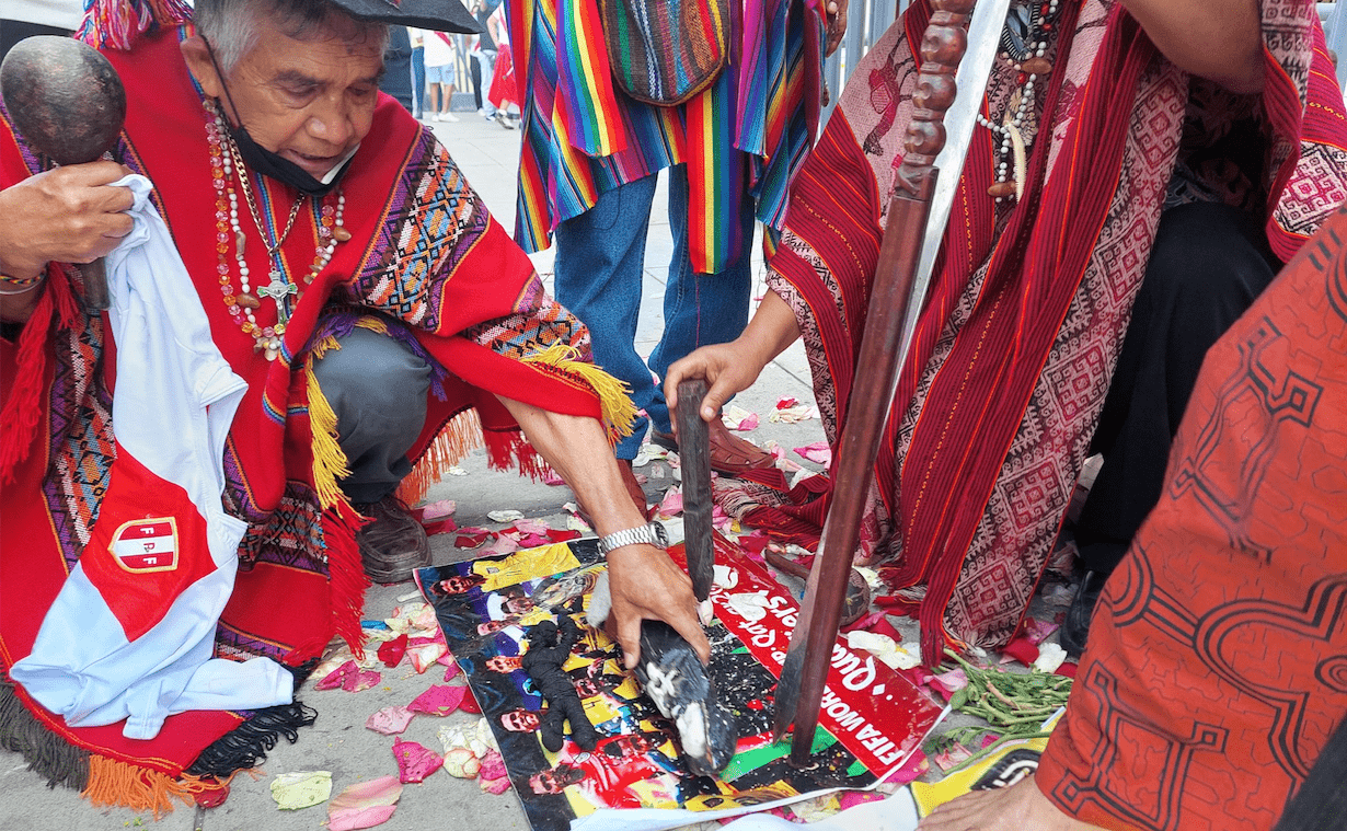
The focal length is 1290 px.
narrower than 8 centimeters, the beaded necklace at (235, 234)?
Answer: nope
